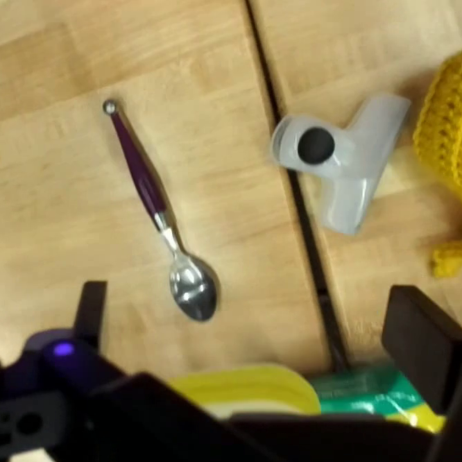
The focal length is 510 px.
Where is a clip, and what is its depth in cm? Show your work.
Pixel: (356, 162)
Edge pixels: (278, 125), (384, 170)
Apparent span = √((384 - 278)² + (170 - 125)²) = 115 px
Actual span ≈ 7.0 cm
Distance from the camera = focal length · actual span / apparent span = 510 · 7.0 / 115 = 31.0 cm
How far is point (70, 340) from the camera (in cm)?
11.9
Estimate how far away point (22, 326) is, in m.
0.412
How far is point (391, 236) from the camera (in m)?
0.330
